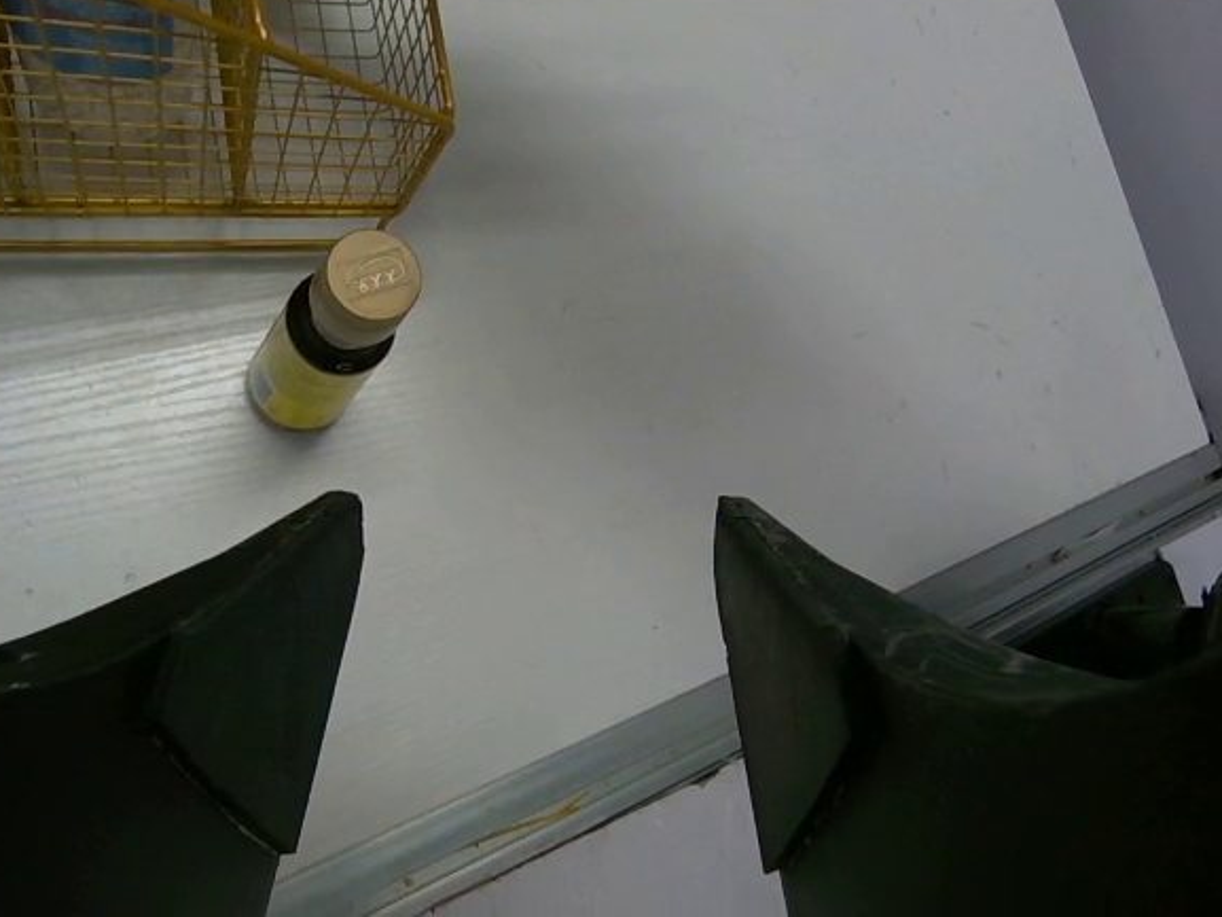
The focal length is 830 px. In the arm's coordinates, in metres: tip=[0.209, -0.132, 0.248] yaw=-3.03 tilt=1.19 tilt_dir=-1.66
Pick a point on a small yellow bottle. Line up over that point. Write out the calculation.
Small yellow bottle: at (333, 333)
Where the gripper would land: (302, 579)
Gap right in the picture ≈ -0.019 m (as if seen from straight overhead; perspective puts the point's pixel right of the landing spot)
Gap up in the picture ≈ 0.066 m
Picture right, in the arm's axes = (cos(yaw), sin(yaw)) = (cos(-3.03), sin(-3.03)) = (-0.994, -0.111)
Picture up, in the arm's axes = (-sin(yaw), cos(yaw)) = (0.111, -0.994)
Move = gap right * picture right + gap up * picture up = -0.019 * (-0.994, -0.111) + 0.066 * (0.111, -0.994) = (0.026, -0.063) m
New position = tip + move = (0.209, -0.132) + (0.026, -0.063) = (0.235, -0.195) m
Length of the move = sqrt(0.026^2 + (-0.063)^2) = 0.068 m
Lined up before moving (within 0.02 m)? 0.068 >= 0.02, so no
